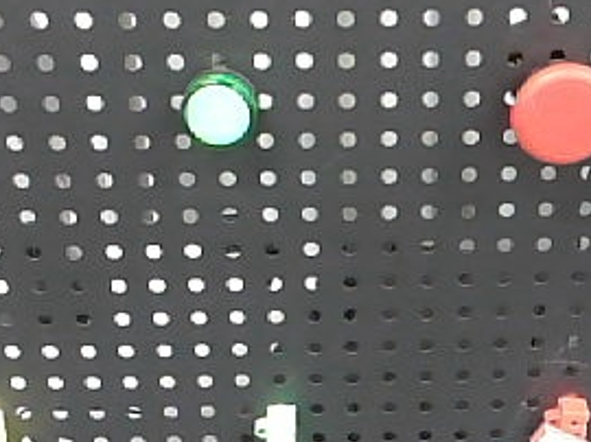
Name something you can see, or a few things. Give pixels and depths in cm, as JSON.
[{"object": "green round push button", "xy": [219, 108], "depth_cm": 39.4}, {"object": "black perforated pegboard panel", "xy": [171, 202], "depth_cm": 42.2}]
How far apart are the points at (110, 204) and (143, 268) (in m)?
0.031
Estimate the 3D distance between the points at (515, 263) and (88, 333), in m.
0.180
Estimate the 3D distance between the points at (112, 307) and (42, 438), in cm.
8.0
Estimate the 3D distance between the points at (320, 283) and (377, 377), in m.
0.051
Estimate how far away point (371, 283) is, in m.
0.445
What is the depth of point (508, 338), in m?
0.456
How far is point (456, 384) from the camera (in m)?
0.467
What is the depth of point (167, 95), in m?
0.403
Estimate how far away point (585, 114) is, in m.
0.388
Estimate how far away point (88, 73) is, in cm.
40.0
